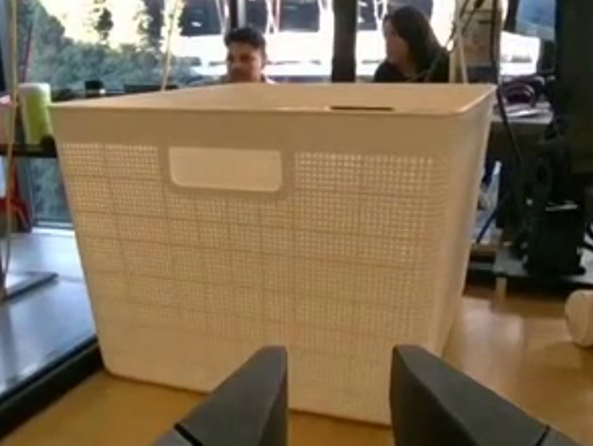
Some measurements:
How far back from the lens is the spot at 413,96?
68.9 cm
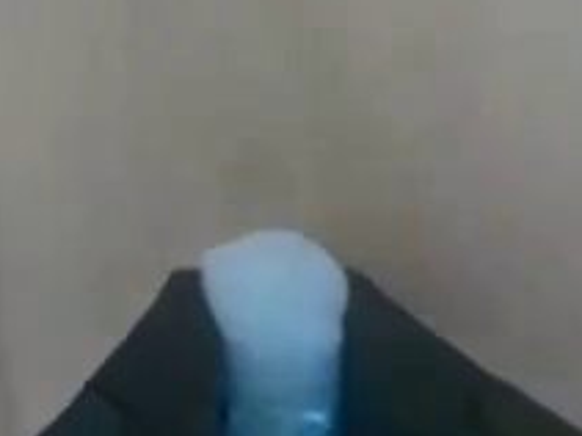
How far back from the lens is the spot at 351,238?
11.6 cm
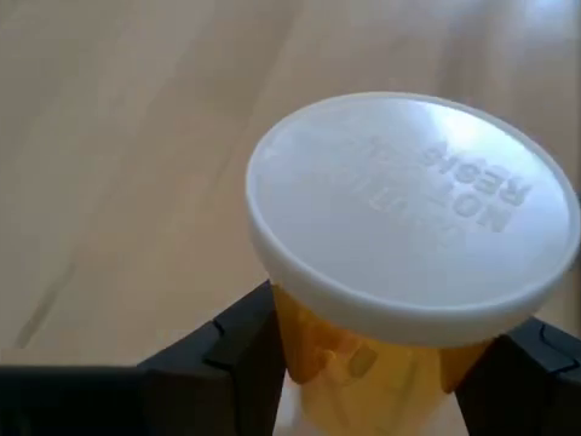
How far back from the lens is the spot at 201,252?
18.1 cm
